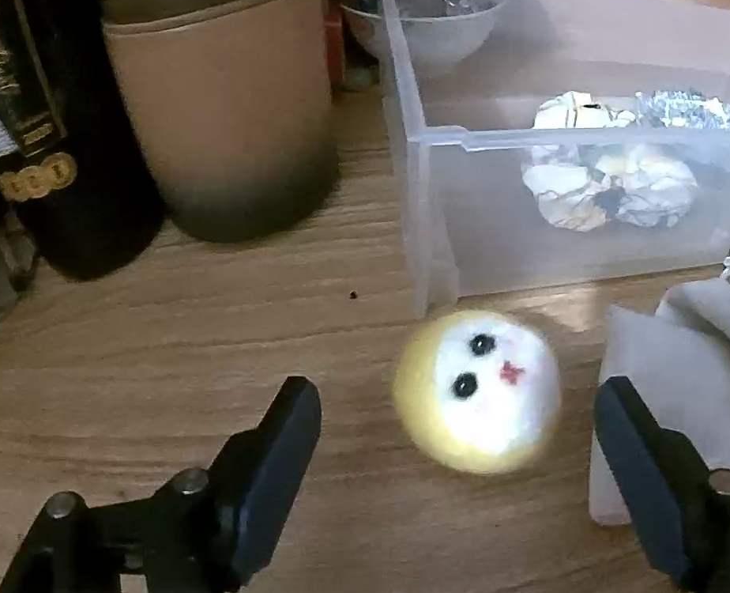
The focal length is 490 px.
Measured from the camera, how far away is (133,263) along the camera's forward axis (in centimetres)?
20.3

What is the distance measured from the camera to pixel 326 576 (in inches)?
4.77

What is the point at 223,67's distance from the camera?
14.0 cm

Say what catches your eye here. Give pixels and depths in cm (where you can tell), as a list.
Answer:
- brown lidded canister (221, 90): 14.7 cm
- dark wine bottle (24, 66)
- grey-white soft cloth (719, 375): 10.0 cm
- clear plastic bin (616, 193)
- small bowl (434, 27): 23.3 cm

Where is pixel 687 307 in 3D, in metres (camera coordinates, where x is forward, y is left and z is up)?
(0.124, -0.097, -0.005)

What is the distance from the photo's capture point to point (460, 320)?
13.2 cm

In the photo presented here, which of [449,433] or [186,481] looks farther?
[449,433]

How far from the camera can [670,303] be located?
0.442ft

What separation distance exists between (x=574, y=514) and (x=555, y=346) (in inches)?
2.38

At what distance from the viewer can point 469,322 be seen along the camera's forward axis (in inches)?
5.13

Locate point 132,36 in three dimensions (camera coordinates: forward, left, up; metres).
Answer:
(0.128, 0.080, 0.080)

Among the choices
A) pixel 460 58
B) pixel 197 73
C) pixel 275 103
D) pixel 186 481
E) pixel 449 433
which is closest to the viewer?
pixel 186 481

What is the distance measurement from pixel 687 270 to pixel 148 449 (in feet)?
0.73

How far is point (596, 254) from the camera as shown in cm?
16.1

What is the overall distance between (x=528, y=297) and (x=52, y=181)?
0.19 metres

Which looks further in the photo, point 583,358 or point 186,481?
point 583,358

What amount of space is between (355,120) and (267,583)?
22.8cm

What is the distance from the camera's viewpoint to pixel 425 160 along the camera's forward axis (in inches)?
4.66
